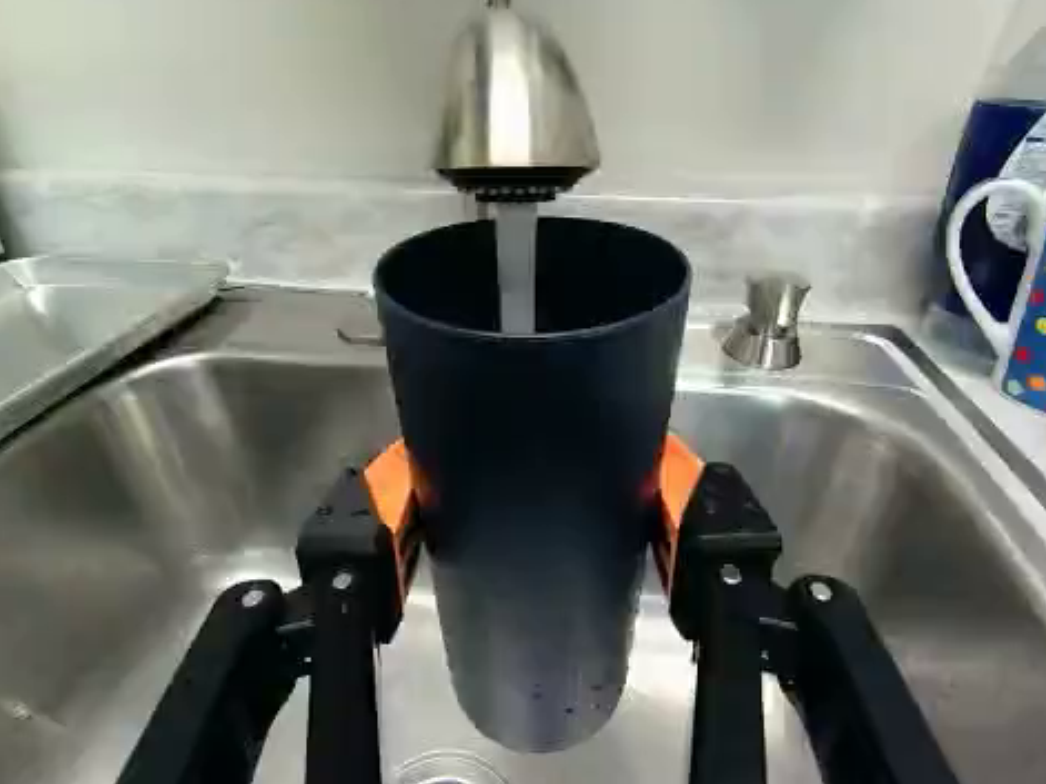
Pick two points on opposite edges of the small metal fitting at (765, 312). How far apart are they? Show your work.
True span ≈ 6.3 cm
Edge pixels: (758, 367), (770, 276)
Span in pixels = √((770 − 758)² + (367 − 276)²) = 92 px
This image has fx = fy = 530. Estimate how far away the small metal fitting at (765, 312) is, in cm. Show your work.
Distance = focal length × true span ÷ span in pixels = 530 × 6.3 ÷ 92 = 36.3 cm
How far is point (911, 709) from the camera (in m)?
0.095
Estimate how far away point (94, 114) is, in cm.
48.2
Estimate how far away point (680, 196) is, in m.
0.436
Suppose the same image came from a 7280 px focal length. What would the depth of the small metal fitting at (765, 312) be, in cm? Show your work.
Distance = focal length × true span ÷ span in pixels = 7280 × 6.3 ÷ 92 = 498.5 cm
